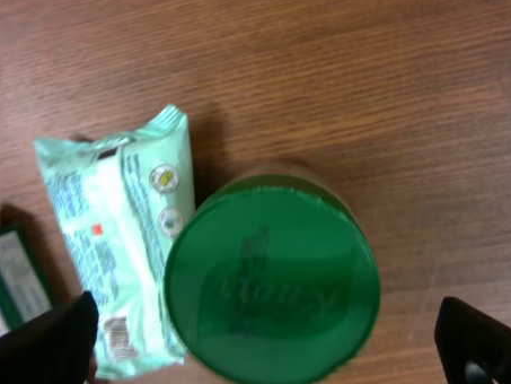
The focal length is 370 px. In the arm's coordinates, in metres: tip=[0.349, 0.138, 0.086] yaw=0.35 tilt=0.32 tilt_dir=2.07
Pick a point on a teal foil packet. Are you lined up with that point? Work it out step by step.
Teal foil packet: at (117, 179)
Going straight down, the gripper lands at: (265, 308)
Gap right in the picture ≈ -0.069 m
Gap up in the picture ≈ 0.027 m
Picture right, in the arm's axes = (cos(yaw), sin(yaw)) = (cos(0.35), sin(0.35)) = (0.939, 0.343)
Picture up, in the arm's axes = (-sin(yaw), cos(yaw)) = (-0.343, 0.939)
Move = gap right × picture right + gap up × picture up = -0.069 × (0.939, 0.343) + 0.027 × (-0.343, 0.939) = (-0.074, 0.002) m
New position = tip + move = (0.349, 0.138) + (-0.074, 0.002) = (0.275, 0.140) m
Distance to move = √((-0.074)² + 0.002²) = 0.074 m
Lined up (within 0.02 m)? 0.074 ≥ 0.02, so no
